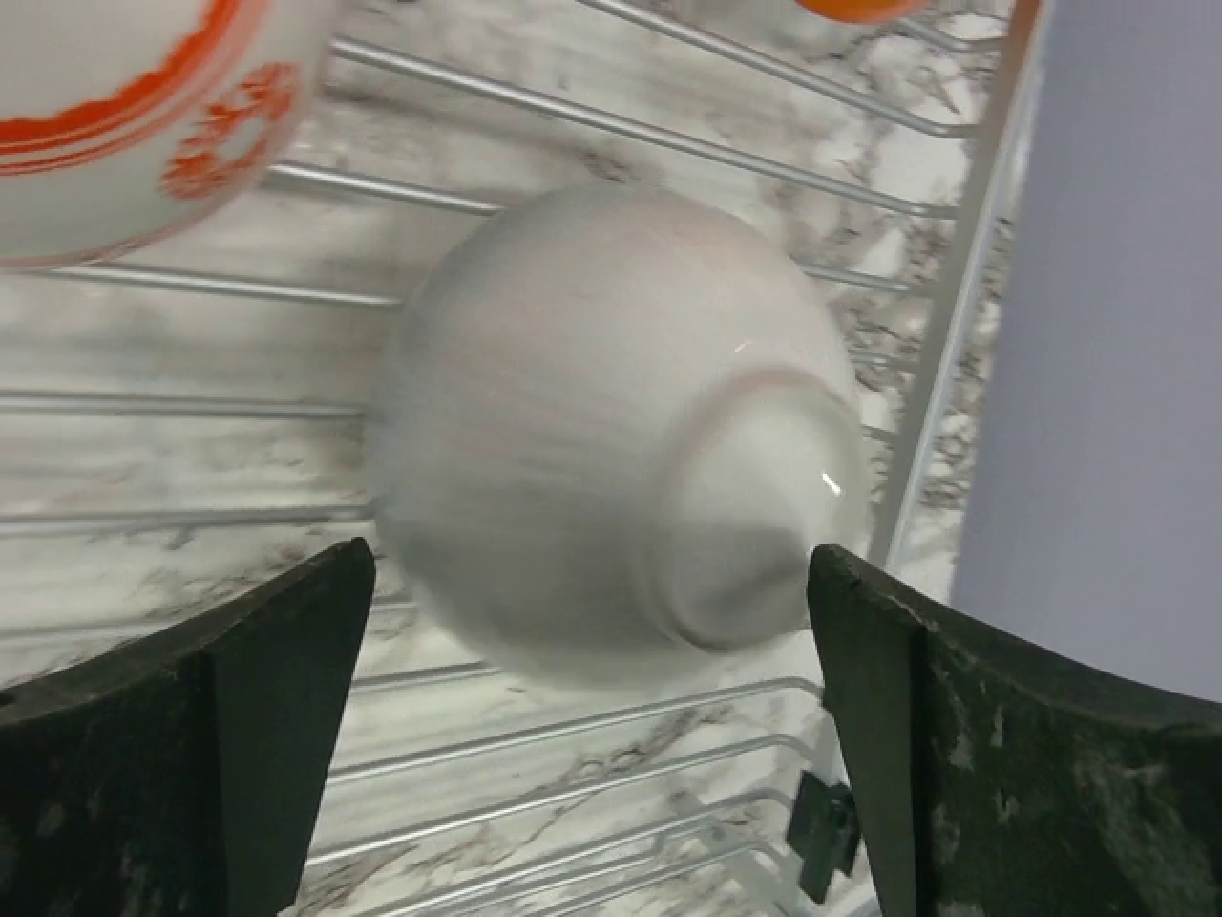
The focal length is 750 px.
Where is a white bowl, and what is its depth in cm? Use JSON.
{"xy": [617, 449], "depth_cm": 12.4}
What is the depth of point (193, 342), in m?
0.178
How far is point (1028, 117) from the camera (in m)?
0.318
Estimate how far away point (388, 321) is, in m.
0.202
